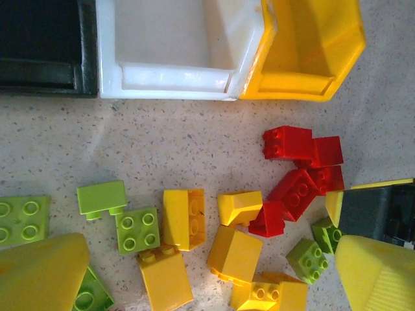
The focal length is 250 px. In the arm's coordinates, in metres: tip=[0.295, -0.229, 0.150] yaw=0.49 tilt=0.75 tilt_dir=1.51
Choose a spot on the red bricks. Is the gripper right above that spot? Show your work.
Red bricks: at (301, 175)
Where the gripper would land: (146, 218)
Error right in the picture ≈ 0.160 m
Error up in the picture ≈ 0.039 m
Picture right, in the arm's axes = (cos(yaw), sin(yaw)) = (cos(0.49), sin(0.49)) = (0.882, 0.471)
Picture up, in the arm's axes = (-sin(yaw), cos(yaw)) = (-0.471, 0.882)
Move = error right × picture right + error up × picture up = 0.160 × (0.882, 0.471) + 0.039 × (-0.471, 0.882) = (0.123, 0.110) m
New position = tip + move = (0.295, -0.229) + (0.123, 0.110) = (0.418, -0.119) m
Distance to move = √(0.123² + 0.110²) = 0.165 m
Lined up (within 0.02 m)? 0.165 ≥ 0.02, so no
